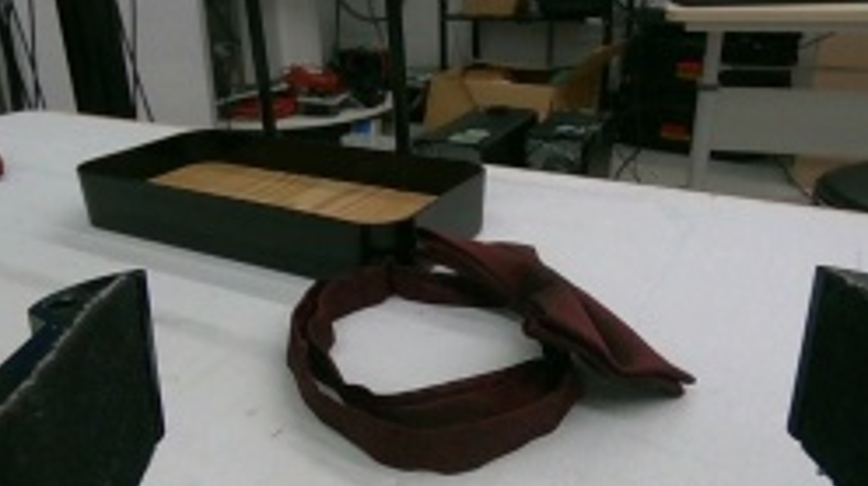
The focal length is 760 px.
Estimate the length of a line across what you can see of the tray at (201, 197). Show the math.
Physical size ≈ 20.0 cm
Edges: (81, 179), (476, 231)
Apparent size = √((476 - 81)² + (231 - 179)²) = 398 px
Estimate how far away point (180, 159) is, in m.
0.45
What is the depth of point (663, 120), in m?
2.75
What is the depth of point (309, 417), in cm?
23.3
